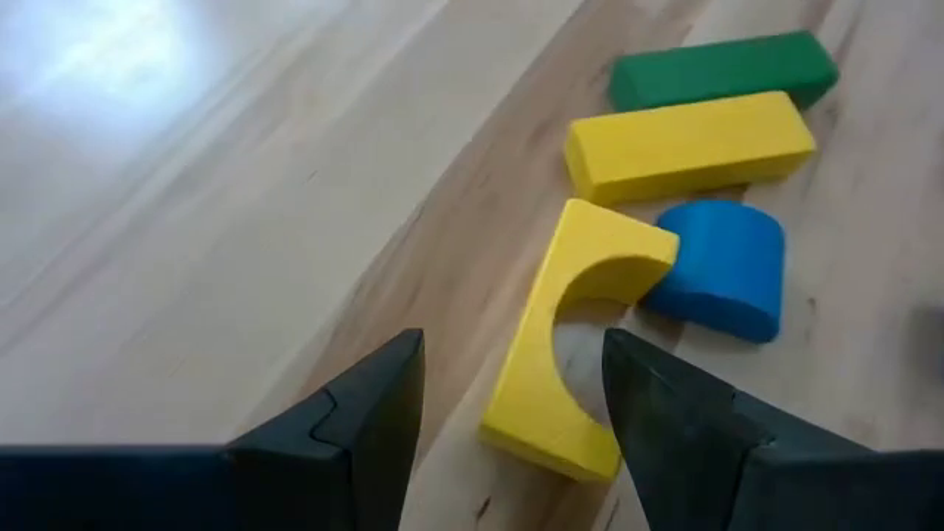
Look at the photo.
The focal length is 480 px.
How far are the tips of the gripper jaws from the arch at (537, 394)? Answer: The arch at (537, 394) is 11mm away.
